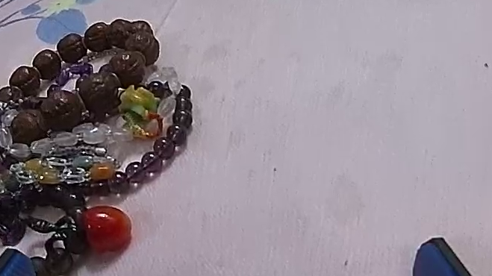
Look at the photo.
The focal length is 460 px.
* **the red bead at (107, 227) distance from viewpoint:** 14.3 cm
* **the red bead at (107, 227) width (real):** 1.5 cm
